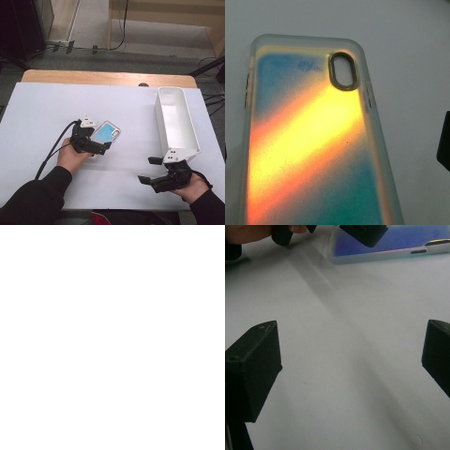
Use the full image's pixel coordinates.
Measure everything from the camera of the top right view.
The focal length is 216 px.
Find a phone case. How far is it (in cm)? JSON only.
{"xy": [316, 145], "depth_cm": 11.8}
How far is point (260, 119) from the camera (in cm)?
12.0
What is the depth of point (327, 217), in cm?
10.1
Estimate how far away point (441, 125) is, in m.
0.138
